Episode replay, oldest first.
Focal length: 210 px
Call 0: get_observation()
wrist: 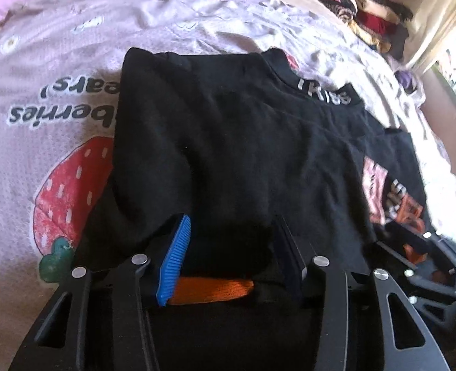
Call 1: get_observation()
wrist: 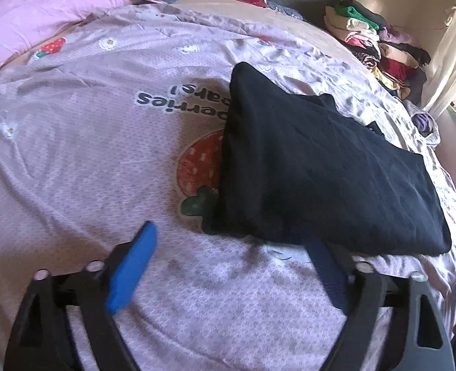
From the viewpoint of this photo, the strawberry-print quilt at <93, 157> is 15.9 centimetres away.
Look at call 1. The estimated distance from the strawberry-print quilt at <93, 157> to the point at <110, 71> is 14.2 centimetres.
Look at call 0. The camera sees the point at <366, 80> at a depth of 33.4 centimetres.
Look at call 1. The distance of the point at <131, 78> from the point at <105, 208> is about 17.3 centimetres.
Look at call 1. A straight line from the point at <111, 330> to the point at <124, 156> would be 15.5 centimetres long.
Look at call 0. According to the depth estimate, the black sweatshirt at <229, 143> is 13.1 centimetres from the camera.
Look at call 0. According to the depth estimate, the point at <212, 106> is 14.1 centimetres from the camera.
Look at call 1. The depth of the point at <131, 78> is 22.1 centimetres.
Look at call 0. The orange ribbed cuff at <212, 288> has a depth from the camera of 9.7 centimetres.
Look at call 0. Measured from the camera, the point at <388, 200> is 17.5 centimetres away.
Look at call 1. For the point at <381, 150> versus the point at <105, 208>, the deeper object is the point at <381, 150>.
